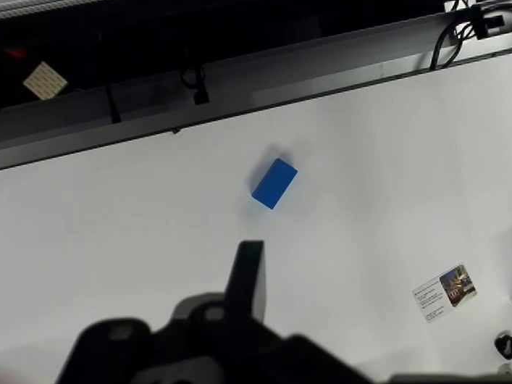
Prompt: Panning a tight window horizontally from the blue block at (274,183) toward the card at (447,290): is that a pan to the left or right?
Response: Right.

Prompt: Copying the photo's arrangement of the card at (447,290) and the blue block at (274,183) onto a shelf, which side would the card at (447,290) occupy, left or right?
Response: Right.

